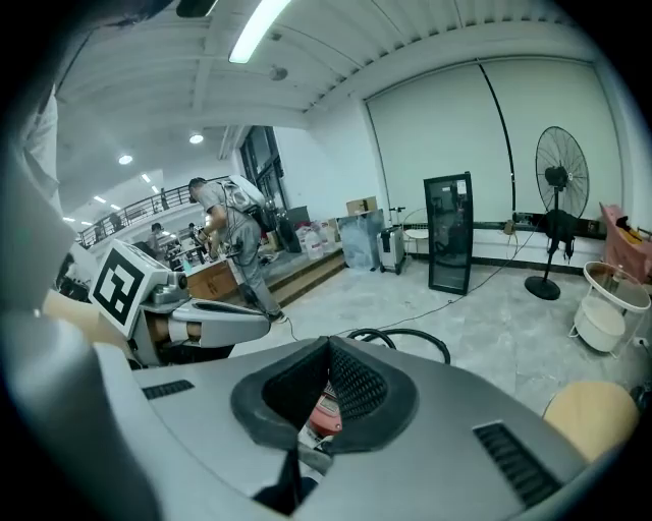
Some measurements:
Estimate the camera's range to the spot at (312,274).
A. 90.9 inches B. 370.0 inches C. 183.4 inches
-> A. 90.9 inches
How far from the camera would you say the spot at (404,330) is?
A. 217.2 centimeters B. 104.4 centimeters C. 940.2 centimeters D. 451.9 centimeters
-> B. 104.4 centimeters
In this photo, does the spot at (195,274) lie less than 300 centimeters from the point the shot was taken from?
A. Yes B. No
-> A. Yes
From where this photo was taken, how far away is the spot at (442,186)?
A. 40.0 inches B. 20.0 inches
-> A. 40.0 inches
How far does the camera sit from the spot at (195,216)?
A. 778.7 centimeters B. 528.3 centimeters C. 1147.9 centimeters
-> B. 528.3 centimeters
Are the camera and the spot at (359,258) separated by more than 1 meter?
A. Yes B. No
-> A. Yes
